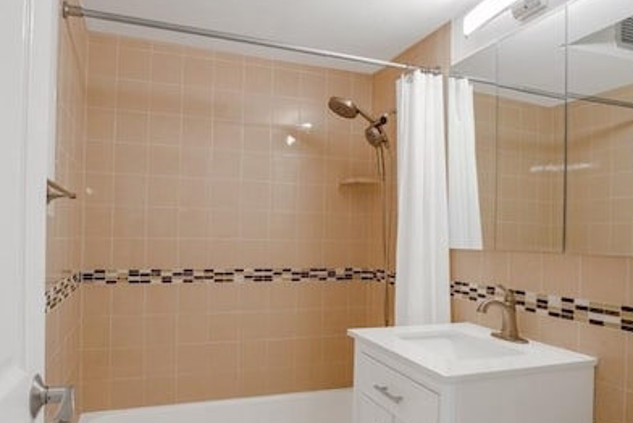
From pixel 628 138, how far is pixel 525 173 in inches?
17.2

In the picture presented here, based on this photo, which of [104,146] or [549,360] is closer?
[549,360]

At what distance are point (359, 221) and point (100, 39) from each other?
5.70 feet

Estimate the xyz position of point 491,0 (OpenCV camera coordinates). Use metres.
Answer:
(0.69, -0.82, 1.75)

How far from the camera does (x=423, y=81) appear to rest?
2.00 metres

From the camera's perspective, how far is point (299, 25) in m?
2.25

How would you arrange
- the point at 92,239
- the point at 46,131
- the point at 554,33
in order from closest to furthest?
the point at 46,131
the point at 554,33
the point at 92,239

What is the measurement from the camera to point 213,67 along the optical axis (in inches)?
101

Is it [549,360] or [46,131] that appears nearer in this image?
[46,131]

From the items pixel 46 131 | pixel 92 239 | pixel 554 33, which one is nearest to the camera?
pixel 46 131

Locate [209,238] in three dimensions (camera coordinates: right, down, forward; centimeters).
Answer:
(-60, 16, 251)

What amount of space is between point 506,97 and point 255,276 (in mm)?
1606

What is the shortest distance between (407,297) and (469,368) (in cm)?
71

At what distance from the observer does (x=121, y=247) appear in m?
2.37

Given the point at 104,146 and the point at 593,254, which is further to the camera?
the point at 104,146

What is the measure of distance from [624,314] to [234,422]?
1976 millimetres

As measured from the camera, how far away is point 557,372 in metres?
1.28

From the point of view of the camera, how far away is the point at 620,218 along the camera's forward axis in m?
1.30

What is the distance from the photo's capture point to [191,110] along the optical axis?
2511mm

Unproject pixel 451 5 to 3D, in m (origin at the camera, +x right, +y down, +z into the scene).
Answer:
(0.60, -0.90, 1.98)

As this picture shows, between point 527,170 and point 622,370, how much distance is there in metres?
0.78

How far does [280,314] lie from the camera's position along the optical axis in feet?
8.58

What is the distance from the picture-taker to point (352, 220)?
2.80 metres
